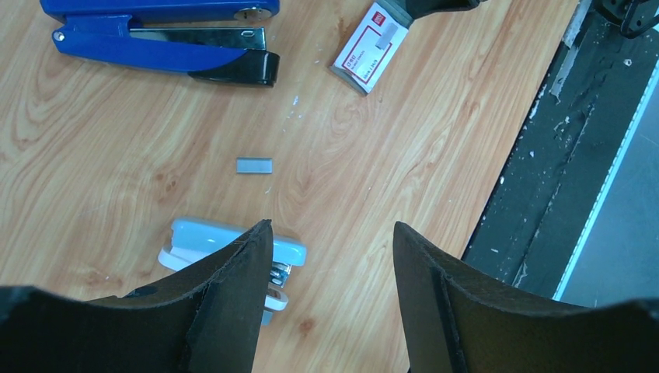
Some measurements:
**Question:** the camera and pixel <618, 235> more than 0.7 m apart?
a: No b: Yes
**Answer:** a

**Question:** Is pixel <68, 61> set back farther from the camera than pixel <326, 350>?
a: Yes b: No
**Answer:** b

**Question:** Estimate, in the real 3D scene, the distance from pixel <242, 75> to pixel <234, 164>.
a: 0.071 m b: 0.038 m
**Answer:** a

